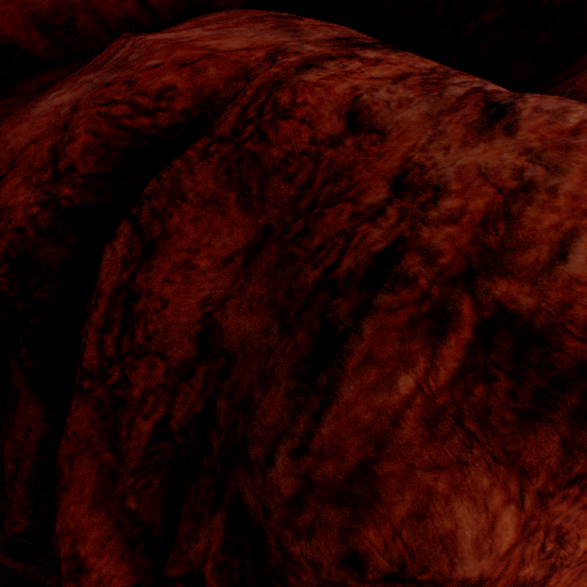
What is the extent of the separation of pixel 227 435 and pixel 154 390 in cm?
63

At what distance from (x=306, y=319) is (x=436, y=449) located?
30.4 inches

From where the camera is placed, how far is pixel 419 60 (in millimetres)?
2787

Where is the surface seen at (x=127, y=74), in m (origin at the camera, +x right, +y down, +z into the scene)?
(-1.31, -1.73, 2.32)

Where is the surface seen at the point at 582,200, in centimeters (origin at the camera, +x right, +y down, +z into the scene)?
(137, -44, 139)

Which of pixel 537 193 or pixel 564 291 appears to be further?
pixel 537 193

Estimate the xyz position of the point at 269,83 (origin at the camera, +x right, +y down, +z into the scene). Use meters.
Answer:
(-0.17, -1.47, 2.05)

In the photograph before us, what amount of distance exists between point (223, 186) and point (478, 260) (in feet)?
4.87

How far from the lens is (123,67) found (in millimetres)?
2455

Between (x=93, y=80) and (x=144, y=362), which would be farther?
(x=93, y=80)

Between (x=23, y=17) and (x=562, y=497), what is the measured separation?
6.40 meters

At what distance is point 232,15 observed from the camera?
357 centimetres

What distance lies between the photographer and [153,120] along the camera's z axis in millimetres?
2170

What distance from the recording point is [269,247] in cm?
184

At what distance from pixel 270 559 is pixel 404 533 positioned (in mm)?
697

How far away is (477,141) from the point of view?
5.59 feet

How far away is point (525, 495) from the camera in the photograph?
42.6 inches

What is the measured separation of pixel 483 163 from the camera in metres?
1.61

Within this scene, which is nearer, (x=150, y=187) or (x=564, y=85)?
(x=150, y=187)

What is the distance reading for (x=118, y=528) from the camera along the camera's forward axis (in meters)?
1.89

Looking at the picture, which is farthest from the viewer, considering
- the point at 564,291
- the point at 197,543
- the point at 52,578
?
the point at 52,578

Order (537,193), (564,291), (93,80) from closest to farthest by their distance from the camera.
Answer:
(564,291)
(537,193)
(93,80)

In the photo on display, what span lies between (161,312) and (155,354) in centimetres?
29
